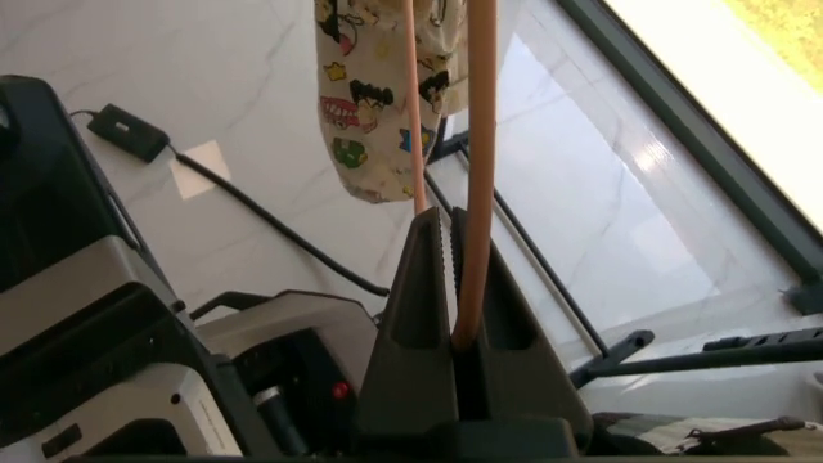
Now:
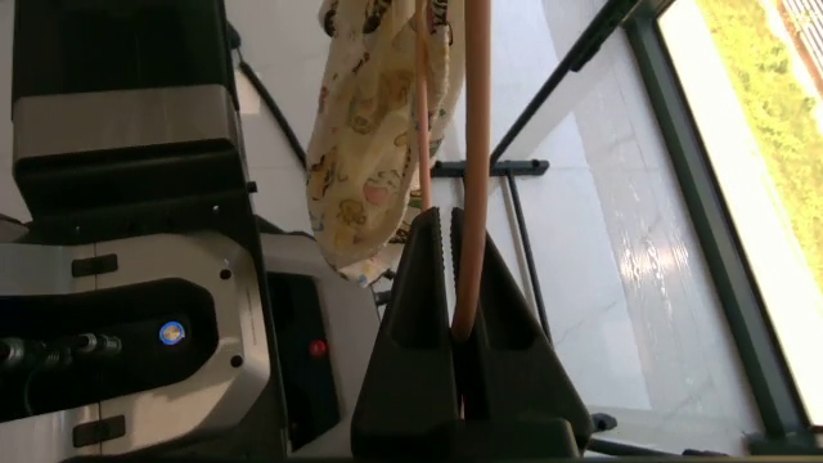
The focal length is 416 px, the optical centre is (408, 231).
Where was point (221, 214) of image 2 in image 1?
[157, 344]
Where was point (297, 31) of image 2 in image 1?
[217, 100]
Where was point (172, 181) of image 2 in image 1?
[103, 337]
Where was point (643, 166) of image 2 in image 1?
[586, 80]
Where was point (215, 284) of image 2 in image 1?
[169, 411]
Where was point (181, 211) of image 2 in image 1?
[122, 358]
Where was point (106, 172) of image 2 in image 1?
[40, 357]
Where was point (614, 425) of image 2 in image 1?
[651, 337]
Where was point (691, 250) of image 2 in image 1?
[663, 140]
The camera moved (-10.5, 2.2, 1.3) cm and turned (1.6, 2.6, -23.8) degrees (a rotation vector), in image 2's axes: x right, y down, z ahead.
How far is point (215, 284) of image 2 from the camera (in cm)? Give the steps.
Same point in image 1: (169, 411)
Lens distortion: small
With the camera's turn undone = (169, 411) rotated by (-1.6, -2.6, 23.8) degrees = (84, 310)
Parallax in x = 84 − 215 = -131 px
Pixels from centre = 84 − 408 = -324 px
Depth = (focal length × move right − pixels from centre × move ahead) ÷ parallax = (416 × (-10.5) − (-324) × 1.3) ÷ (-131) = (-4368 − (-421.2)) ÷ (-131) = -3946.8 ÷ (-131) = 30.1 cm
